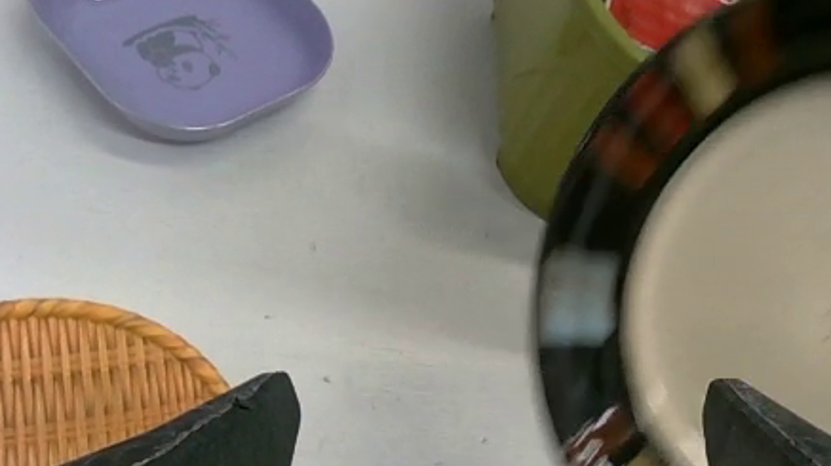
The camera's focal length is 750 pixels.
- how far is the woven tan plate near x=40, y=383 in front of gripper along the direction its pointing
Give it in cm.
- 10.4 centimetres
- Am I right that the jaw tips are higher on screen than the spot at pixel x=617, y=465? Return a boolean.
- true
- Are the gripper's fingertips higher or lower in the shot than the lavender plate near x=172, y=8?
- lower
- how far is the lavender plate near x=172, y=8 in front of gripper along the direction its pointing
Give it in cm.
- 35.2 centimetres
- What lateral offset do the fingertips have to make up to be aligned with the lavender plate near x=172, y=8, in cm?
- left by 21.6 centimetres
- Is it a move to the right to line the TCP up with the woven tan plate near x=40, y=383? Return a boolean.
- false
